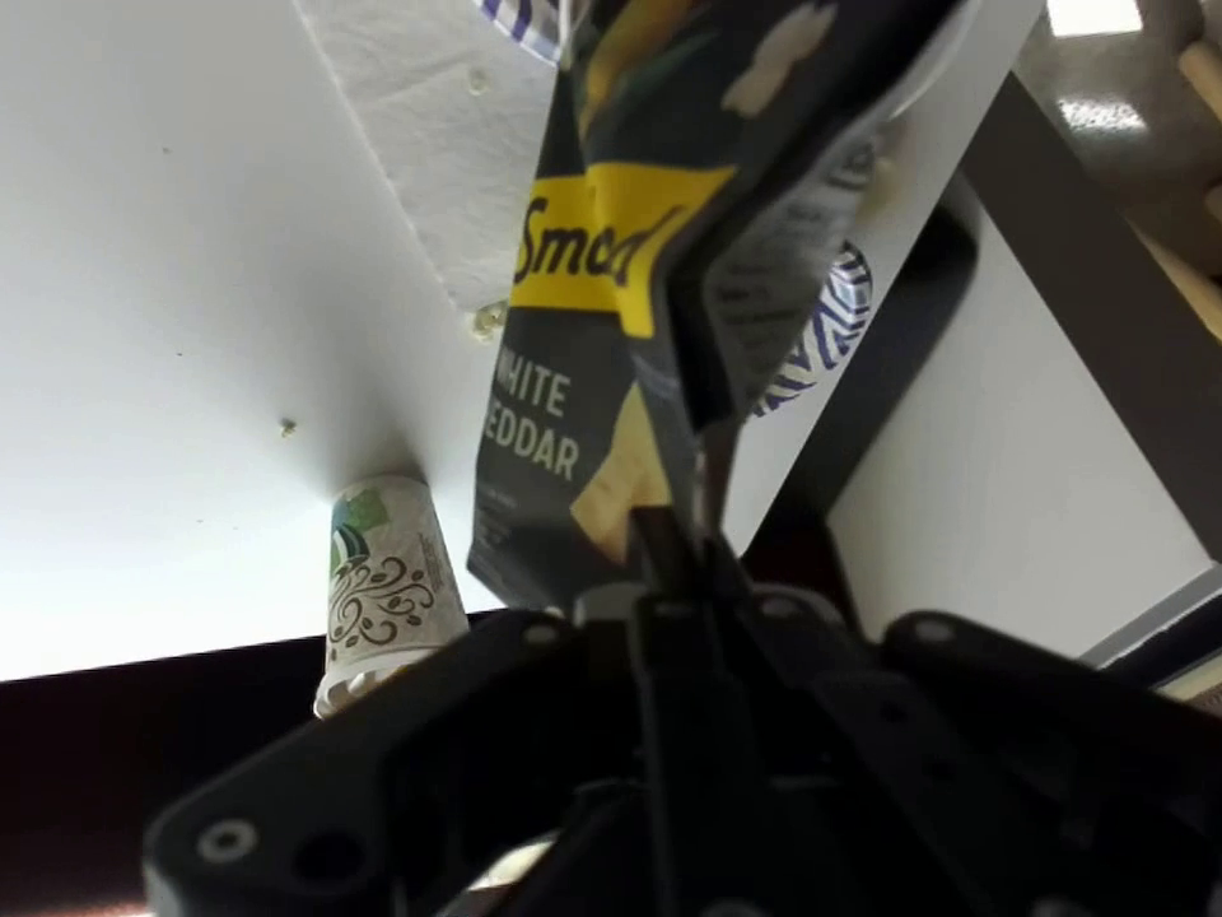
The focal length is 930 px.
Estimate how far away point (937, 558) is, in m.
0.98
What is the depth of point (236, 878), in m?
0.08
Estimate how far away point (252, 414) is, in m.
0.47
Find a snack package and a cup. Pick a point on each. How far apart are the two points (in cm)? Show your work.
Snack package: pixel (728, 97), depth ≈ 13.5 cm
Cup: pixel (395, 619), depth ≈ 48.2 cm
Difference across the image ≈ 15.8 cm
Depth difference = 48.2 - 13.5 = 34.7 cm
Straight-line distance = √(difference across the image² + depth difference²) = √(15.8² + 34.7²) = 38.1 cm
